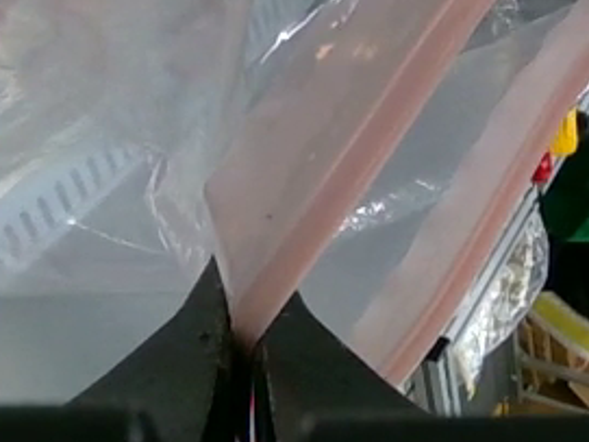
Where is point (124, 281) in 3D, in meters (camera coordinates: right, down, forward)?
(-0.088, 0.030, 0.435)

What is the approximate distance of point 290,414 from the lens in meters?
0.077

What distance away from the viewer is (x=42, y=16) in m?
0.345

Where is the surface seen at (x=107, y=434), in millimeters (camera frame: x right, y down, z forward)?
(-8, 9, 38)

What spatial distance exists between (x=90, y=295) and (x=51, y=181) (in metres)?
0.072

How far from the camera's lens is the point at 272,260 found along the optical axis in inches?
4.95

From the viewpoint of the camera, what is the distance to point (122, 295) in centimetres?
44.3

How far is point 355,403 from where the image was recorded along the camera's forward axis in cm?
8.4

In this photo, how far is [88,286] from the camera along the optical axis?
1.373ft

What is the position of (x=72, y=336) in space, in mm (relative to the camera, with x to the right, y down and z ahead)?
(-112, 57, 426)

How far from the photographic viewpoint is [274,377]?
89 mm

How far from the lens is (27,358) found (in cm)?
40.4

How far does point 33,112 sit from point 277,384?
29.7cm

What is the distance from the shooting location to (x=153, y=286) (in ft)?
1.486
